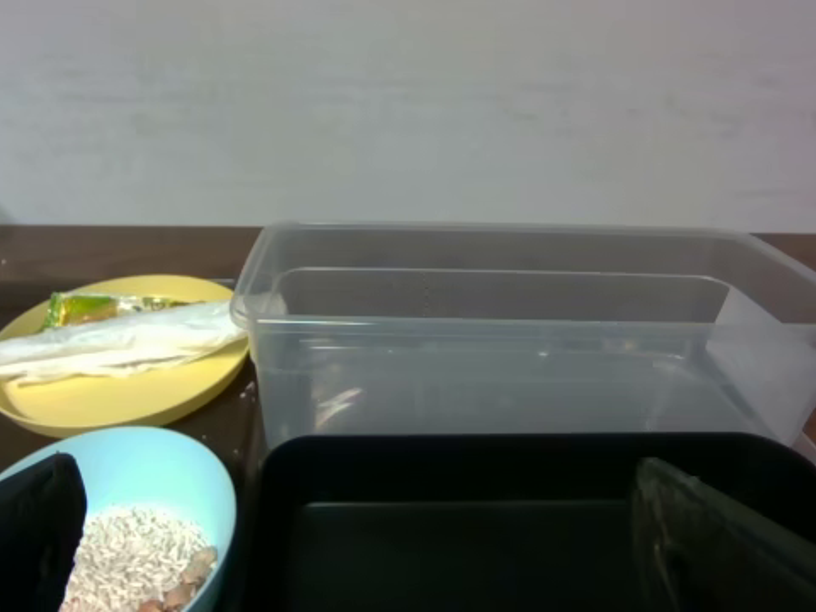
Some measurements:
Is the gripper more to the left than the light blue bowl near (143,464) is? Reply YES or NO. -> NO
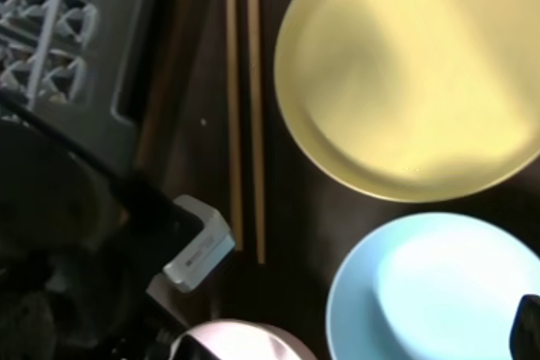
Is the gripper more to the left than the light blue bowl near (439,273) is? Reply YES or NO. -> YES
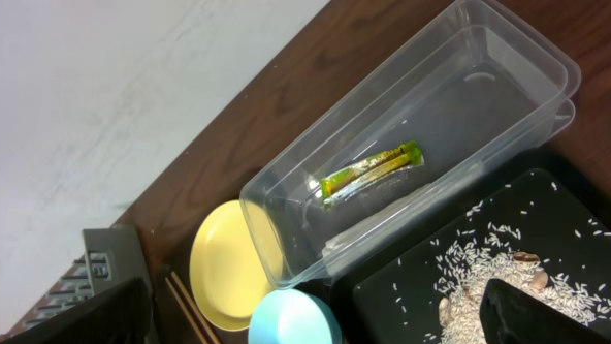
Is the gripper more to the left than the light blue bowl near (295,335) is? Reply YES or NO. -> NO
